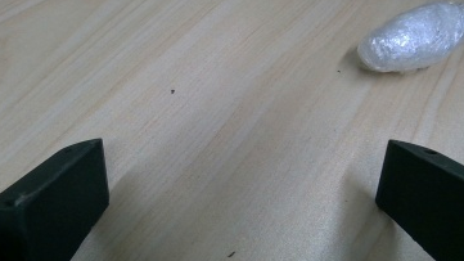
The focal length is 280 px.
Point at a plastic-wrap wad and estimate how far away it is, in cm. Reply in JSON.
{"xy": [418, 37], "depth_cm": 11.0}
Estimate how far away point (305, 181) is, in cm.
10.0
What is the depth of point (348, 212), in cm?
9.5
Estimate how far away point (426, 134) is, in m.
0.108
